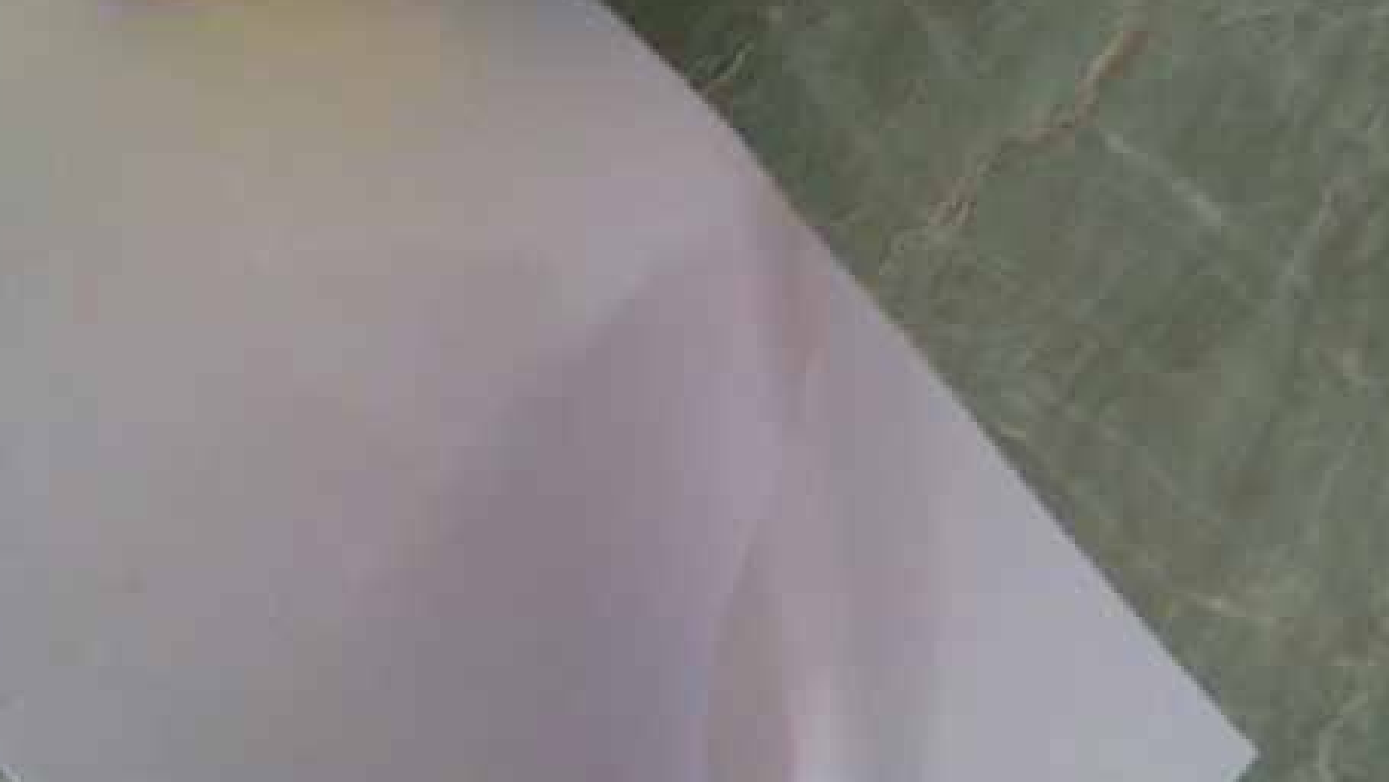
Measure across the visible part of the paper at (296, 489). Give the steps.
Actual size ≈ 9.9 cm
Opposite edges: (14, 775), (688, 93)
Size in the image = sqrt((688 - 14)^2 + (775 - 93)^2) = 959 px
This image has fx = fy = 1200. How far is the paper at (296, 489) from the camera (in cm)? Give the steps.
Distance = focal length * actual size / size in the image = 1200 * 9.9 / 959 = 12.4 cm
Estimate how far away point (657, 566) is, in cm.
13.0
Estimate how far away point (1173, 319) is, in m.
0.155
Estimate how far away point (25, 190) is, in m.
0.117
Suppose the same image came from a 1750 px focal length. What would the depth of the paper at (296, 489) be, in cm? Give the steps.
Distance = focal length * actual size / size in the image = 1750 * 9.9 / 959 = 18.1 cm
